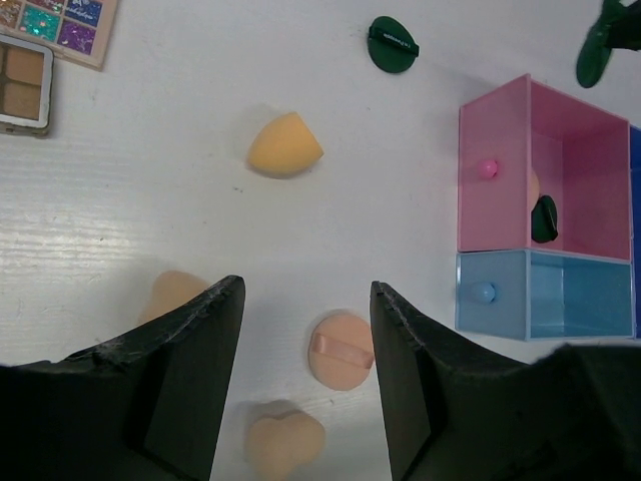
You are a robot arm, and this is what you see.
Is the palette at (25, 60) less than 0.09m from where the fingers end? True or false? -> False.
